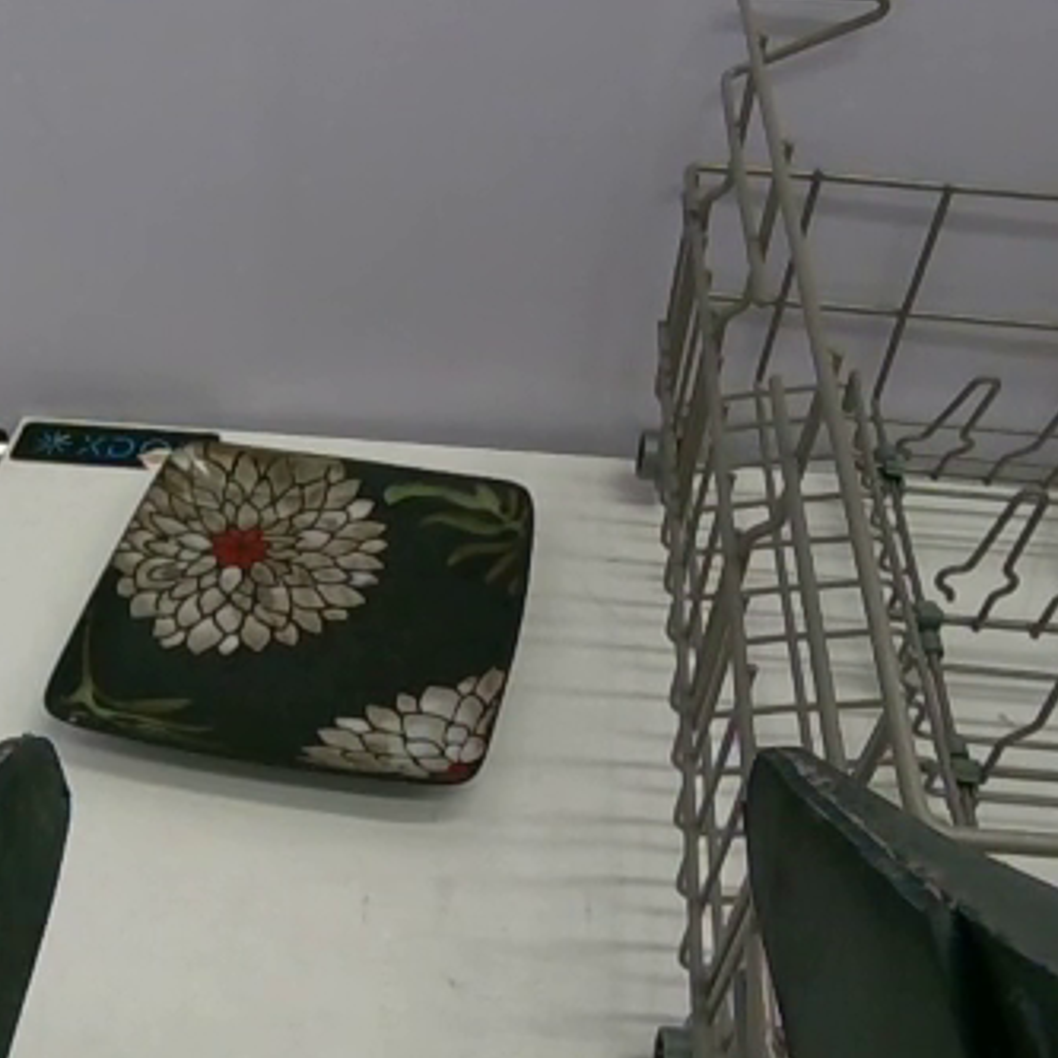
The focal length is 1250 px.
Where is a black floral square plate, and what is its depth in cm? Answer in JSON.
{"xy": [300, 611], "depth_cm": 58.6}
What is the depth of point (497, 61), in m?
0.541
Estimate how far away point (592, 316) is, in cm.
63.1
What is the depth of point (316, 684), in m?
0.555
